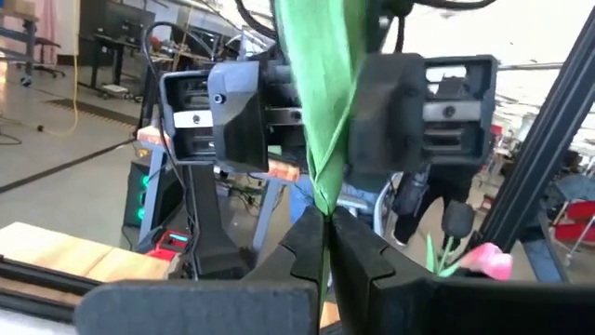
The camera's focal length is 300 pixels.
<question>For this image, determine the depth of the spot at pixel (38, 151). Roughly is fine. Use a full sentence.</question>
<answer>The spot at pixel (38, 151) sits 9 ft from the camera.</answer>
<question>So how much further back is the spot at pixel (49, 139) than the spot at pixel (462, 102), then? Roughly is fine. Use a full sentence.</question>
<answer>Subtracting the depth of the spot at pixel (462, 102) from that of the spot at pixel (49, 139) gives 9 ft.</answer>
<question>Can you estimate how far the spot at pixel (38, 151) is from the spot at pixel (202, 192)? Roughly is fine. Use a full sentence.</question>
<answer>The real-world distance between the spot at pixel (202, 192) and the spot at pixel (38, 151) is approximately 10 ft.</answer>
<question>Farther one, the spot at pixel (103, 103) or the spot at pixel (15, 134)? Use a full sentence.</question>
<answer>Depth comparison of the spot at pixel (103, 103) and the spot at pixel (15, 134): the farther is the spot at pixel (103, 103).</answer>
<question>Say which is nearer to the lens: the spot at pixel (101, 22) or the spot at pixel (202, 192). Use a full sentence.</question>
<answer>Between the spot at pixel (202, 192) and the spot at pixel (101, 22), the nearer to the camera turns out to be the spot at pixel (202, 192).</answer>
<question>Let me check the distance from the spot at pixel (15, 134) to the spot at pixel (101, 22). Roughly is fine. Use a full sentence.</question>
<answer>Measured in 3D, the distance from the spot at pixel (15, 134) to the spot at pixel (101, 22) is 9 ft.</answer>
